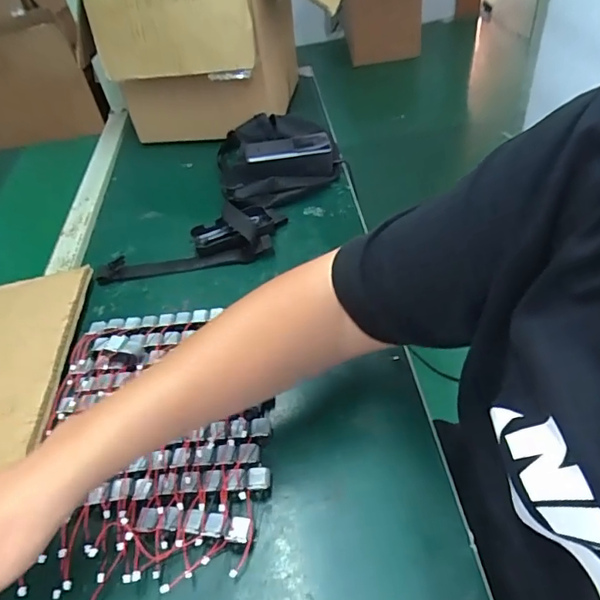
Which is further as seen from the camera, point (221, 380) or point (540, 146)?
point (221, 380)

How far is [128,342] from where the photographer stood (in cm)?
50.1

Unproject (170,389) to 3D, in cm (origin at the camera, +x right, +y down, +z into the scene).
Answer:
(-9.5, 6.5, 34.9)

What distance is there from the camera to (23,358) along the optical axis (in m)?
0.525

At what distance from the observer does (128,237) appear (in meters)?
0.741

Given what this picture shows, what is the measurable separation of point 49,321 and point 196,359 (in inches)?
11.66

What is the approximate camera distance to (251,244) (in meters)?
0.621

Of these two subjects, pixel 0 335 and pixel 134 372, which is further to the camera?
pixel 0 335

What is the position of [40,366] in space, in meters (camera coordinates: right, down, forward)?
(-0.276, 0.071, 0.508)

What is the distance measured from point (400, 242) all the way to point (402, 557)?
240mm

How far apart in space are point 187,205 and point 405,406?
49.4 cm

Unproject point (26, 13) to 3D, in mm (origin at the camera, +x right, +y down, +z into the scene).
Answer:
(-1319, -1382, 2300)

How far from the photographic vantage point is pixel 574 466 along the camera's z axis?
22.9 cm

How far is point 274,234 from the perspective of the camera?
0.658 m

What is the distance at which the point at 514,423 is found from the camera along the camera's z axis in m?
0.300

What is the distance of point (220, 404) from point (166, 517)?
11.1cm

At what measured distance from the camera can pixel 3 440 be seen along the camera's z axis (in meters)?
0.447

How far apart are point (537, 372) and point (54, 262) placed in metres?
0.635

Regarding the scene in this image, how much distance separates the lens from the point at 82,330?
0.571 metres

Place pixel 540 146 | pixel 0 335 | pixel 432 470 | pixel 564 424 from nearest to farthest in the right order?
pixel 564 424, pixel 540 146, pixel 432 470, pixel 0 335

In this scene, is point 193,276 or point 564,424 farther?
point 193,276

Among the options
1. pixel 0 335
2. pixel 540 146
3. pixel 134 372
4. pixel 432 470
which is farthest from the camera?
pixel 0 335

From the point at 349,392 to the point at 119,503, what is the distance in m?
0.226
